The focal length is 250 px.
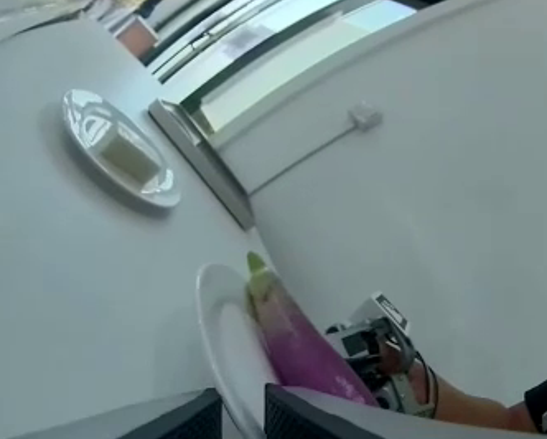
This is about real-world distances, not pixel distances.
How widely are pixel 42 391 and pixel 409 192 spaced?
868 millimetres

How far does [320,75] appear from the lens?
3.404 feet

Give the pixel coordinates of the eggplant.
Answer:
(295, 349)

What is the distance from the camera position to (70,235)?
0.388ft

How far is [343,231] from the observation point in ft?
2.490

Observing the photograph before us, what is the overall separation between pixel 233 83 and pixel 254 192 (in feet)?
4.401

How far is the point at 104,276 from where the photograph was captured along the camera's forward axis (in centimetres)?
12.5

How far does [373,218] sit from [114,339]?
0.751m

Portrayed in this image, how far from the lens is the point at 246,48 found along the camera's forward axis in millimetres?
1973

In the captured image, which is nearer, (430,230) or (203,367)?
(203,367)

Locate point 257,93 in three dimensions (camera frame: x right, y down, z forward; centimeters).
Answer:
(-9.1, -87.9, 169.2)

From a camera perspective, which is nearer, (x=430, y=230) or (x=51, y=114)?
(x=51, y=114)

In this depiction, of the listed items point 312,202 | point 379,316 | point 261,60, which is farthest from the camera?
point 261,60

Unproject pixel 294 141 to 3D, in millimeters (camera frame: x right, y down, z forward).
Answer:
(80, -296, 950)

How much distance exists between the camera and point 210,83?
1.869m

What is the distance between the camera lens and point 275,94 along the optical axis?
1.065m

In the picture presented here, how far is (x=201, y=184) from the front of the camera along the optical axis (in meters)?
0.453

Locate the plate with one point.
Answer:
(224, 337)

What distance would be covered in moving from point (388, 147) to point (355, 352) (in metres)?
0.767
